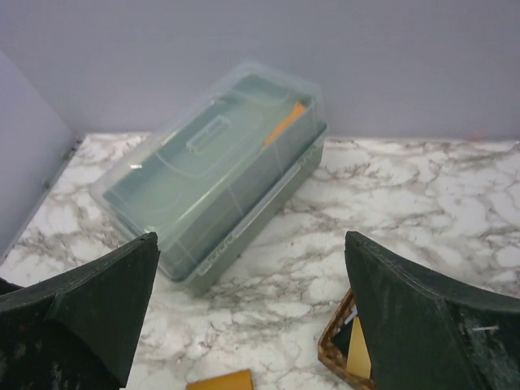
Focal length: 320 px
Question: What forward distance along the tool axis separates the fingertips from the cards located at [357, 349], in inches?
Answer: 2.2in

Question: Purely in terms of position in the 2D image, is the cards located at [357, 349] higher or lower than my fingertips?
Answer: lower

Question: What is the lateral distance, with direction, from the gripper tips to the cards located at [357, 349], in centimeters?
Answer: 15.6cm to the right

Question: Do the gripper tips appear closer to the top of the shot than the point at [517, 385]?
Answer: yes

